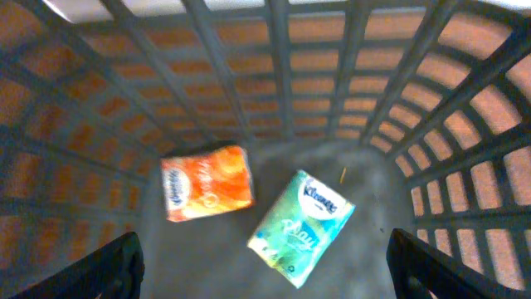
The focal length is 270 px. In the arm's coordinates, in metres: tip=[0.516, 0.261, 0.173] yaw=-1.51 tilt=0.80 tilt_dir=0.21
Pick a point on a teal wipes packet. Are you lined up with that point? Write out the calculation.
Teal wipes packet: at (303, 223)
Going straight down, the gripper lands at: (288, 243)
Gap right in the image ≈ 0.012 m
Gap up in the image ≈ 0.015 m
Image right, in the arm's axes = (cos(yaw), sin(yaw)) = (cos(-1.51), sin(-1.51)) = (0.061, -0.998)
Image up, in the arm's axes = (-sin(yaw), cos(yaw)) = (0.998, 0.061)
Move = gap right * image right + gap up * image up = 0.012 * (0.061, -0.998) + 0.015 * (0.998, 0.061) = (0.016, -0.011) m
New position = tip + move = (0.516, 0.261) + (0.016, -0.011) = (0.532, 0.250) m
Length of the move = sqrt(0.016^2 + (-0.011)^2) = 0.019 m
Lined up (within 0.02 m)? 0.019 < 0.02, so yes
